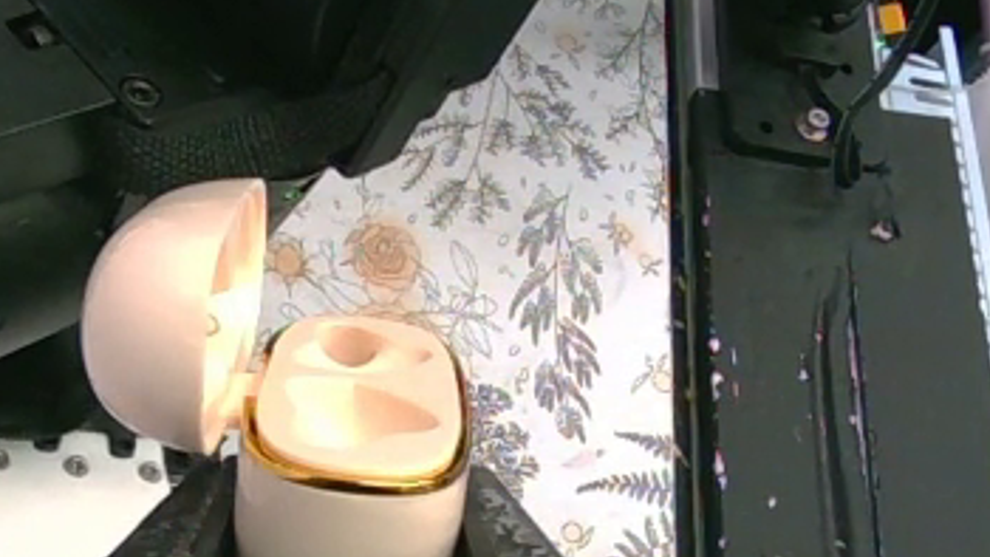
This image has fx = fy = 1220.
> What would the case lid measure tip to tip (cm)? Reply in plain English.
2.6 cm.
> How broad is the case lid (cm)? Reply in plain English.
About 1.6 cm, judging by the image.
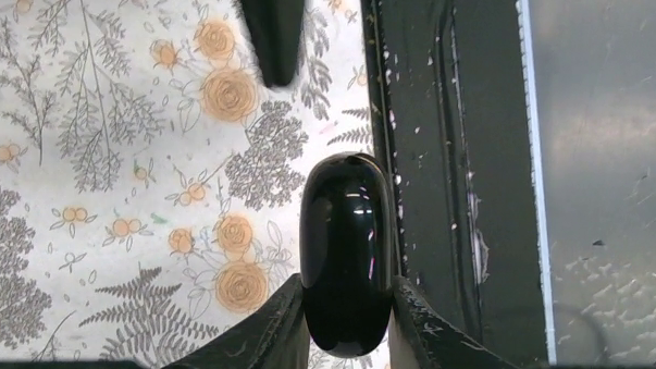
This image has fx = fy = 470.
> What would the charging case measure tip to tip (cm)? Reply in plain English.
5.3 cm.
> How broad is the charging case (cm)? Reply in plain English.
About 2.2 cm, judging by the image.
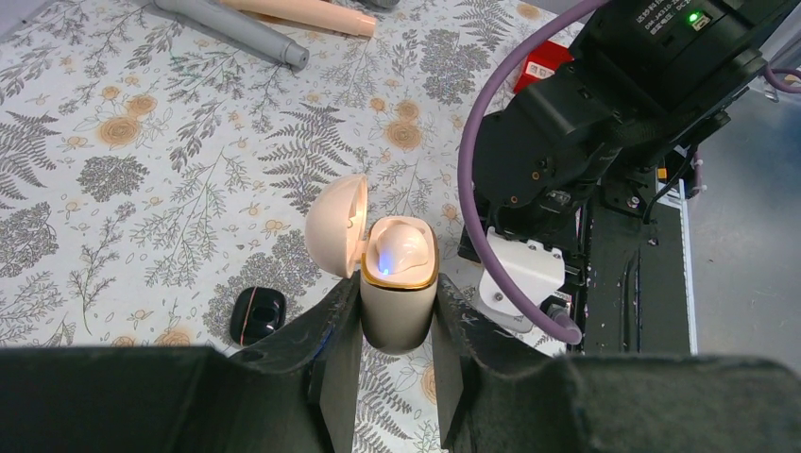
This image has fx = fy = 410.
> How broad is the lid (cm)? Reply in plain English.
About 1.7 cm, judging by the image.
